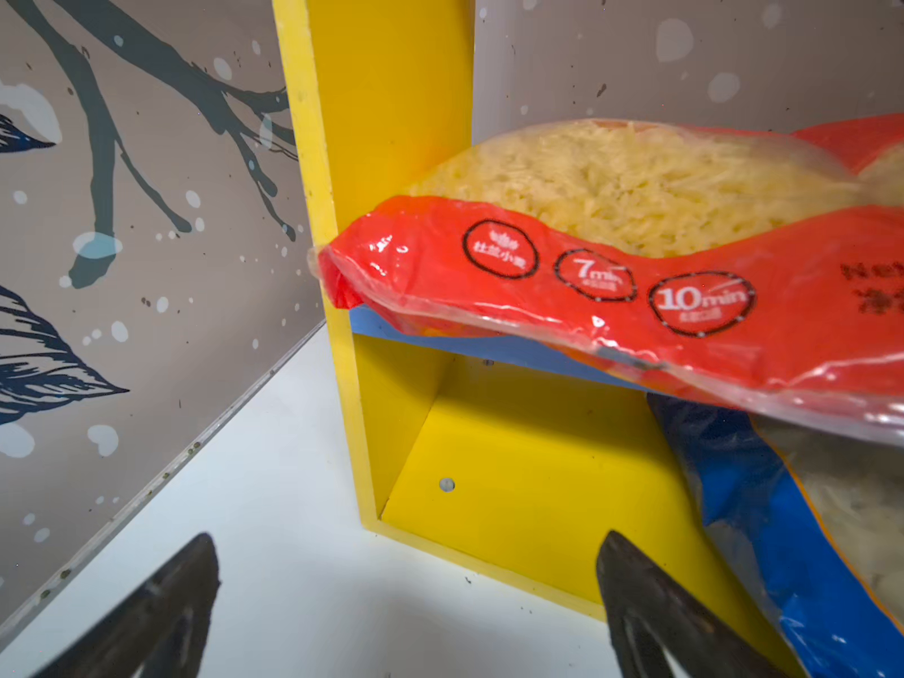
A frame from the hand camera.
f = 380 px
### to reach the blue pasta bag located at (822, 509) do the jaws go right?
Yes.

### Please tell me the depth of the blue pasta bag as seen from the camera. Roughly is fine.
About 6 in.

